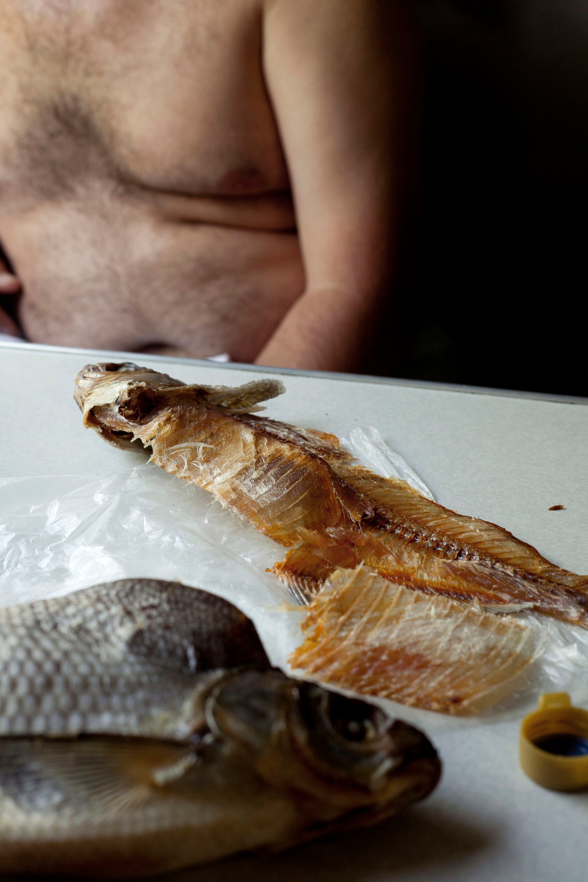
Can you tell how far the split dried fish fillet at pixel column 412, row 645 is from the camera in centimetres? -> 41.8
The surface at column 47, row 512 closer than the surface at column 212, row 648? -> no
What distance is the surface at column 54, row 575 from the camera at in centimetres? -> 46.9
